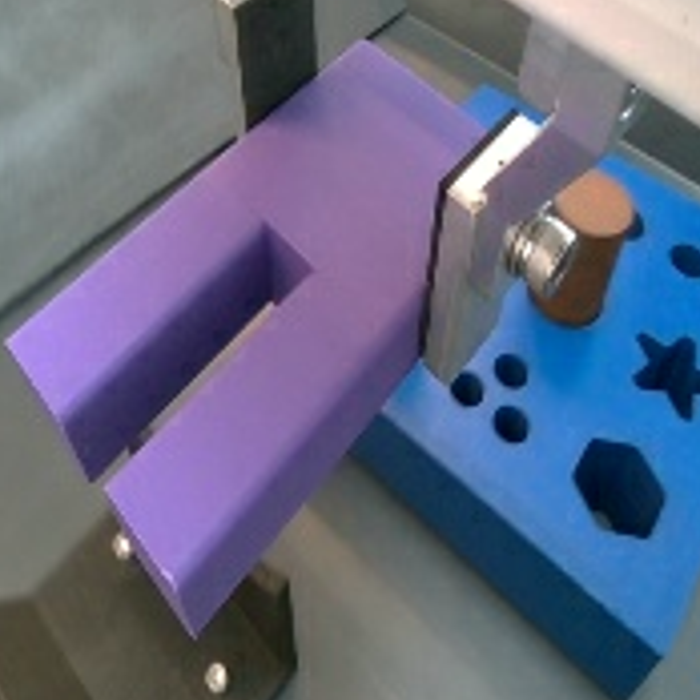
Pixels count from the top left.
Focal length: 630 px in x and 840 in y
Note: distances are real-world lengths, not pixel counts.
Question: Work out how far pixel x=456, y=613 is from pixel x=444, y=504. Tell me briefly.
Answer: It's about 4.2 cm.

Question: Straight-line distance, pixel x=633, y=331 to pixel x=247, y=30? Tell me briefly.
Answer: Roughly 28.5 cm.

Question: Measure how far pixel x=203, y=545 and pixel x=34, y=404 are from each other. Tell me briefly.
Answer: Around 32.8 cm, point to point.

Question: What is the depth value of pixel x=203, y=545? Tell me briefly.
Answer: Depth: 10.1 cm.

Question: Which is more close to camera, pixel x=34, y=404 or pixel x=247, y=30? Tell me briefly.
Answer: Pixel x=247, y=30 is in front.

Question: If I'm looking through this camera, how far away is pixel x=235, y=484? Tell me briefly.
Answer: About 10.6 cm.

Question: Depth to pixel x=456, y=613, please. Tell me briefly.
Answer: Estimated at 32.2 cm.

